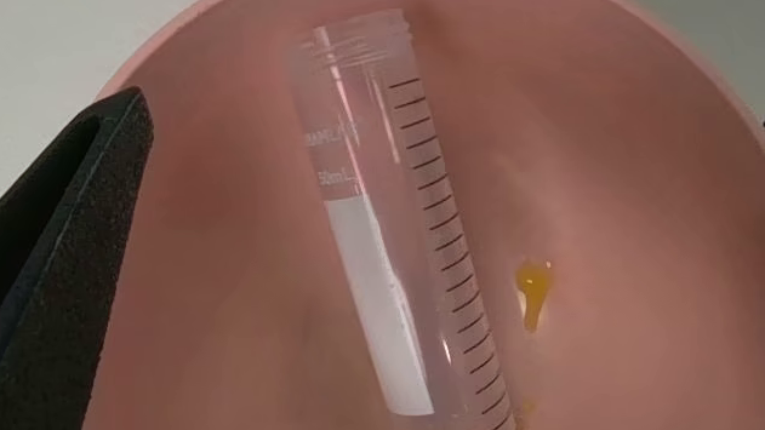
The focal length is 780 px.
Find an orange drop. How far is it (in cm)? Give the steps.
Position in the image: (536, 286)
Opposite edges: (534, 262), (534, 330)
Size in the image = 330 − 262 = 68 px
Real size ≈ 1.8 cm
Depth = focal length × real size / size in the image = 780 × 1.8 / 68 = 20.6 cm
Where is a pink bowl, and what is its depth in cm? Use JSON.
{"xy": [696, 105], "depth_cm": 16.9}
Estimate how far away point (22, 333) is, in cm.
7.6
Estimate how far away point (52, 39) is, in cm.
24.2
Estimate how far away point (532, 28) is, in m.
0.19
